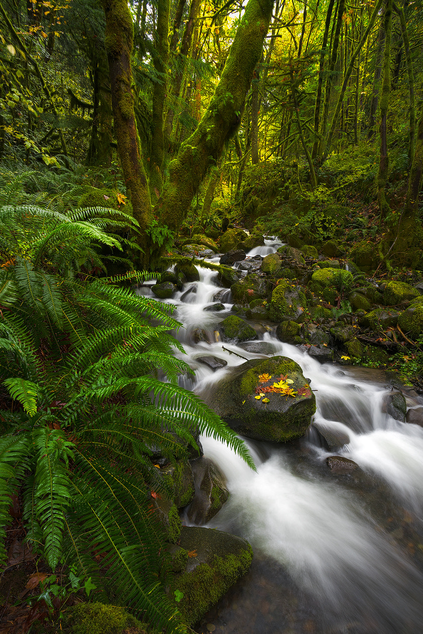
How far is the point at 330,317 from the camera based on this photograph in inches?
251

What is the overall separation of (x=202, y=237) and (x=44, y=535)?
1171cm

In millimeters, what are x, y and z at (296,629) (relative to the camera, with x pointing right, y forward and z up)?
(610, 1981, -2254)

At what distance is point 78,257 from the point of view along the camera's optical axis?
3.06 meters

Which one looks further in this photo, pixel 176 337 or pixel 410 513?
pixel 176 337

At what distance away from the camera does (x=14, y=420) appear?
61.3 inches

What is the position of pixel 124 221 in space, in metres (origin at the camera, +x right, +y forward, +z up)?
(-1.56, 4.93, 1.72)

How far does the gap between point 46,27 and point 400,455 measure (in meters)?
12.1

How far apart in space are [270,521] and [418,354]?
4.31 meters

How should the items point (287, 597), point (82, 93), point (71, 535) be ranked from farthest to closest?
point (82, 93) > point (287, 597) > point (71, 535)

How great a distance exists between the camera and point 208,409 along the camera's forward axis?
5.36ft

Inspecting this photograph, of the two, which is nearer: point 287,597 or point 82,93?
point 287,597

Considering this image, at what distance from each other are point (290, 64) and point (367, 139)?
20.7 feet

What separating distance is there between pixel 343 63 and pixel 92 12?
12.7 m

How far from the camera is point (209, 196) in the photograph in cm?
1214

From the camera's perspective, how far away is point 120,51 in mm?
4461

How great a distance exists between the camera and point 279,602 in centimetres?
212

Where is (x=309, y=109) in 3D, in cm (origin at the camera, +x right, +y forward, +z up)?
(542, 1517, 1143)

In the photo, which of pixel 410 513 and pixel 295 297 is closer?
pixel 410 513

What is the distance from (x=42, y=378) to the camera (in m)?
1.80

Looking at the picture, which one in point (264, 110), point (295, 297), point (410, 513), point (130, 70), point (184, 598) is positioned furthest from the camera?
point (264, 110)

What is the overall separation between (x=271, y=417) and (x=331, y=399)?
5.44 feet

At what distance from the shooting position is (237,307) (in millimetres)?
7129
